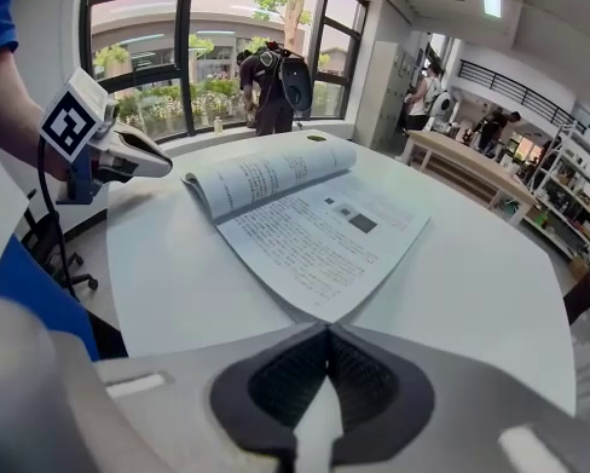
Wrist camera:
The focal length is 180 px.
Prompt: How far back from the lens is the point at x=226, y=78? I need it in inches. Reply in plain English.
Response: From where the picture was taken, the point at x=226, y=78 is about 65.6 in away.

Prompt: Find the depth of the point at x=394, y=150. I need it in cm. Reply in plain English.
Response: The depth of the point at x=394, y=150 is 322.9 cm.

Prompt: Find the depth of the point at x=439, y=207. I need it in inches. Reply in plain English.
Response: The estimated depth of the point at x=439, y=207 from the camera is 11.1 in.

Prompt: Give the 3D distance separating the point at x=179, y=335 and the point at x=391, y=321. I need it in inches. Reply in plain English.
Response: distance from the point at x=179, y=335 to the point at x=391, y=321 is roughly 7.2 in

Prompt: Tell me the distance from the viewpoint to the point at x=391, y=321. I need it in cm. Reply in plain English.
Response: From where the picture was taken, the point at x=391, y=321 is about 14.2 cm away.

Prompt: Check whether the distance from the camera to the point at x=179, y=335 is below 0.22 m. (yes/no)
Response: Yes.

